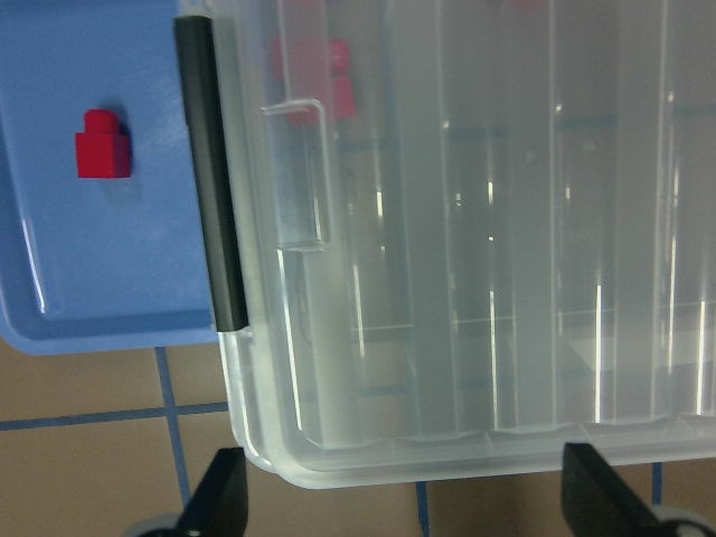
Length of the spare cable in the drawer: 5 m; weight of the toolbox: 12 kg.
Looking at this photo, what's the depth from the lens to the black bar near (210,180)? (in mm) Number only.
286
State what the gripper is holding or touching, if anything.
The gripper doesn't appear to be holding anything, as its fingers are wide apart.
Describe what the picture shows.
A clear plastic container with a dark strip along one edge sits beside a blue tray with a small red block in it, on a tan tiled surface with blue lines, and more red shapes are visible through the clear plastic.
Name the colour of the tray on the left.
The tray on the left is blue.
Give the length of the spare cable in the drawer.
5 m
